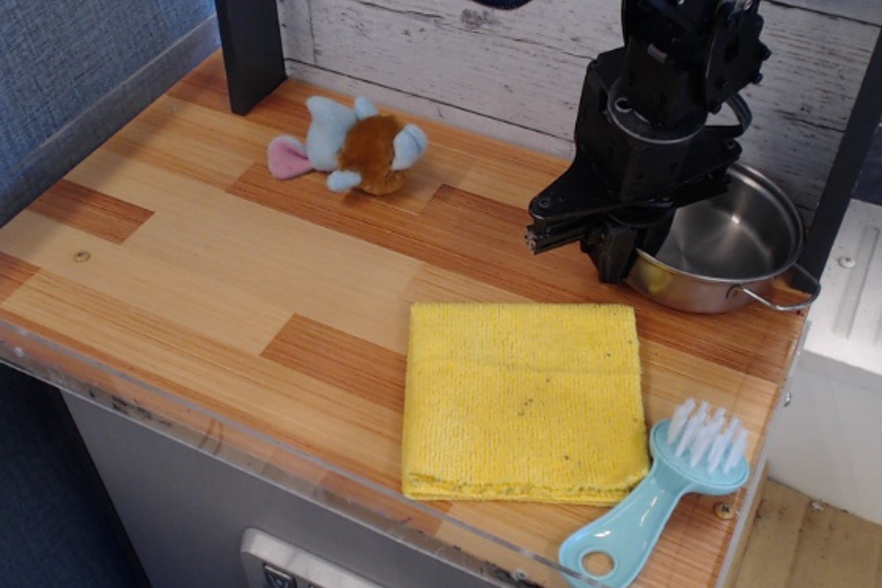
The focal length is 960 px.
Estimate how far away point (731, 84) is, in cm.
36.1
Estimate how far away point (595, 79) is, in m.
0.397
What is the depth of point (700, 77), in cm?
35.7
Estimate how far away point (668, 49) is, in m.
0.348
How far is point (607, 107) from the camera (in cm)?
38.5
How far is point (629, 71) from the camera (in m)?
0.368
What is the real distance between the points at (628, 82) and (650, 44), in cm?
2.4
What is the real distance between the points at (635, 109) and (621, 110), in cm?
0.6
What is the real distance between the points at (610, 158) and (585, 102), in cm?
2.7
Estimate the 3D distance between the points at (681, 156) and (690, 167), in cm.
2.5
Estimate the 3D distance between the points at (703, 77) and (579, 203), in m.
0.084
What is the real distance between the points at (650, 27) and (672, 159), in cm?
6.3
